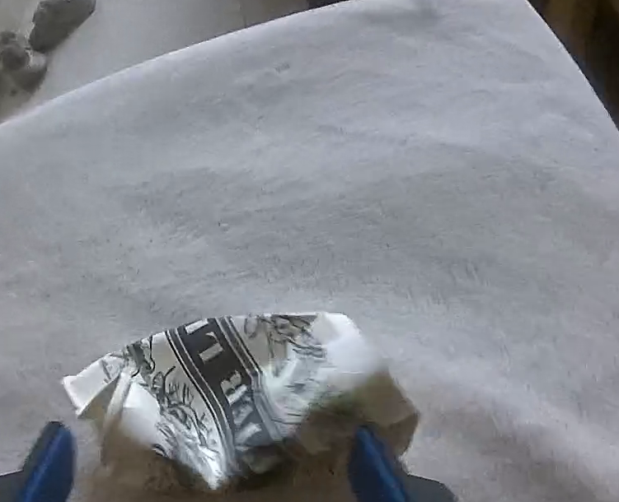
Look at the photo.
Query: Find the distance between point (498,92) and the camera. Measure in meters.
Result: 0.19 meters.
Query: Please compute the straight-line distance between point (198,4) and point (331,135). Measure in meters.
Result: 0.90 meters.
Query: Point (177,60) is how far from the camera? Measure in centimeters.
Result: 22 centimeters.
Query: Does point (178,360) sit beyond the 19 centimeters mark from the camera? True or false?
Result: False.
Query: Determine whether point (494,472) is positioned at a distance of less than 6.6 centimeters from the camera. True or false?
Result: False.
